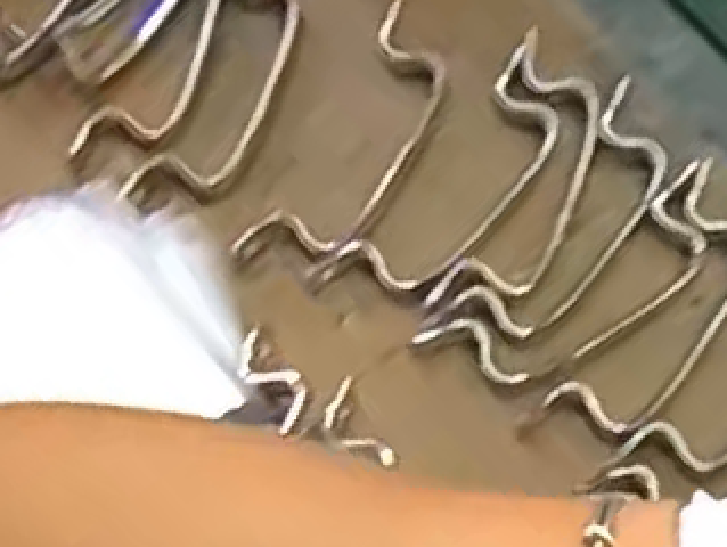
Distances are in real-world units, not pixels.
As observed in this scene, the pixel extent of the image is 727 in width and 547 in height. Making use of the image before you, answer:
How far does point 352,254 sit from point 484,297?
5.3 cm

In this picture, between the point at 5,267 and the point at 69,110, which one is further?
the point at 69,110

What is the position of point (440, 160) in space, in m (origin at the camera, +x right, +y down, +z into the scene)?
(0.031, -0.044, 0.536)

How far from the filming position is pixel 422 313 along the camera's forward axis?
499 millimetres

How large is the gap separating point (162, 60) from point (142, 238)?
0.297ft

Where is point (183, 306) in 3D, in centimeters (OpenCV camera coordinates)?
(-6.5, 1.2, 50.3)

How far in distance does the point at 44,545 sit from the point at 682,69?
1.092ft

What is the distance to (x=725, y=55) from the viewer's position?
1.820 ft

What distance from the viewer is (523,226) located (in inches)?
20.29

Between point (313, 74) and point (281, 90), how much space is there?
0.01 metres

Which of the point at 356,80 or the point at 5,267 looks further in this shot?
the point at 356,80

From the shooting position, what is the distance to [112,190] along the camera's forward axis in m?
0.53

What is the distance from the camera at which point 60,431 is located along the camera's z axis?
354 mm

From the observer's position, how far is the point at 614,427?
471 mm

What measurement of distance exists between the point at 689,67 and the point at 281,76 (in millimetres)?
167

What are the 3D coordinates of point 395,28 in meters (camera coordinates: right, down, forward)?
(0.014, -0.099, 0.554)

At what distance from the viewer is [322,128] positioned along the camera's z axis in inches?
21.64

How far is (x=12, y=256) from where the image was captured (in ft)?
1.63

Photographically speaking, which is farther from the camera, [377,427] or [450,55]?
[450,55]

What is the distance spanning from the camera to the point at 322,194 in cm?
53.3

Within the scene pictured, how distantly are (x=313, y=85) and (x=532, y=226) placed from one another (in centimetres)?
11.1
